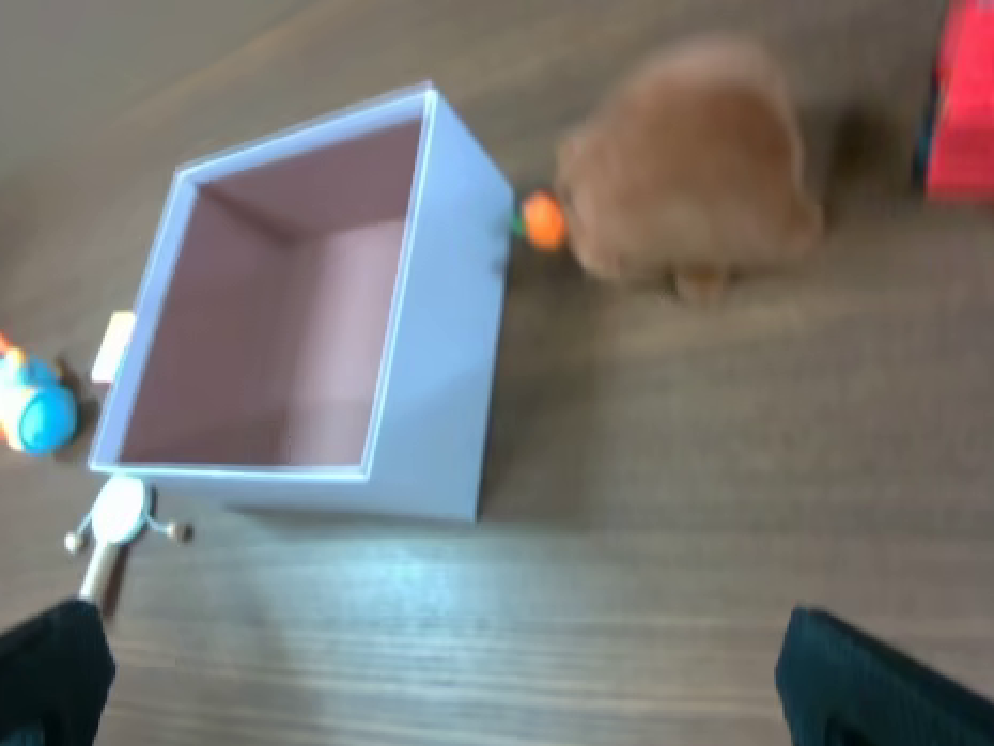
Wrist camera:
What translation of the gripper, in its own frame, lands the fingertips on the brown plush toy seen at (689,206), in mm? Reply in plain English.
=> The brown plush toy seen at (689,206) is 96 mm right, 21 mm up and 207 mm forward.
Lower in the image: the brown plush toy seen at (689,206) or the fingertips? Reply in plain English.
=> In the image, the fingertips appear lower than the brown plush toy seen at (689,206).
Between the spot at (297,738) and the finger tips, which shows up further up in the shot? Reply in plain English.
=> In the shot, the finger tips appear further up.
